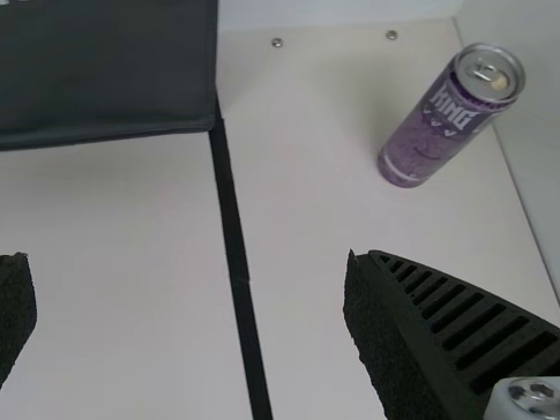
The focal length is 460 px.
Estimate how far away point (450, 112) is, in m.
0.356
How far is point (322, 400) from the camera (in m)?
0.402
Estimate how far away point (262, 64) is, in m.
0.514
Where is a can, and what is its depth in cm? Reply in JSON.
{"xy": [479, 85], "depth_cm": 33.7}
